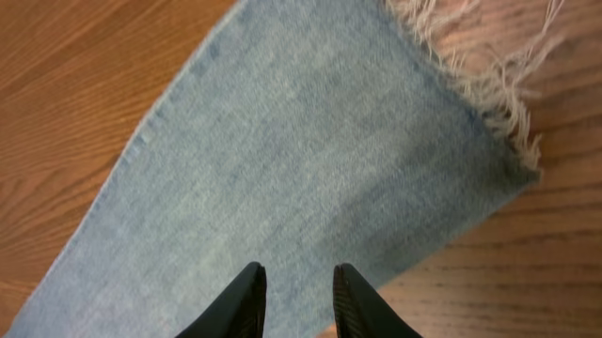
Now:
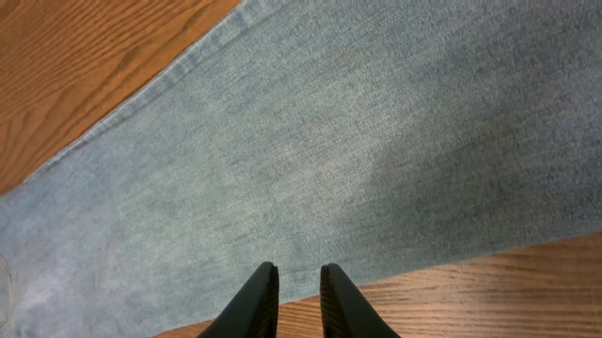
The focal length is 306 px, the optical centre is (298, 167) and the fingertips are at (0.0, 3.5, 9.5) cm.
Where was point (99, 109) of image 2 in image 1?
[85, 196]
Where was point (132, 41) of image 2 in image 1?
[121, 145]
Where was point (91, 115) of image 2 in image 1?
[77, 199]
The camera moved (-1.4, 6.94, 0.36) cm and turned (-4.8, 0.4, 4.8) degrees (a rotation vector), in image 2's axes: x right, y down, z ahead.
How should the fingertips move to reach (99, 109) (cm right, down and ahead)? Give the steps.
Match in image 1: (85, 196)
Lens distortion: small
Corrected for the turn = (85, 196) rotated by (4.8, -0.4, -4.8) degrees = (85, 188)
Disparity in y = 188 - 109 = 79 px
Pixels from centre = 188 - 167 = 21 px
Depth = (focal length * move down - pixels from centre * move ahead) / disparity = (306 * 6.94 - 21 * 0.36) / 79 = (2123.64 - 7.56) / 79 = 2116.08 / 79 = 26.8 cm
Right of the camera ~ -17.7 cm
Down from the camera ~ -5.2 cm
Offset = (right, down, depth) - fingertips = (-17.7, -5.2, 26.8) - (0.0, 3.5, 9.5) = (-17.7, -8.7, 17.3) cm
Between the fingers? no
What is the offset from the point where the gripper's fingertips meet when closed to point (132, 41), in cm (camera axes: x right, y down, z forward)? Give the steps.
Match in image 1: (121, 145)
Lens distortion: small
Corrected for the turn = (121, 145) rotated by (4.8, -0.4, -4.8) degrees = (114, 134)
Disparity in y = 134 - 41 = 93 px
Pixels from centre = 134 - 167 = -33 px
Depth = (focal length * move down - pixels from centre * move ahead) / disparity = (306 * 6.94 - (-33) * 0.36) / 93 = (2123.64 - (-11.88)) / 93 = 2135.52 / 93 = 23.0 cm
Right of the camera ~ -12.7 cm
Down from the camera ~ -9.6 cm
Offset = (right, down, depth) - fingertips = (-12.7, -9.6, 23.0) - (0.0, 3.5, 9.5) = (-12.7, -13.1, 13.5) cm
Between the fingers? no
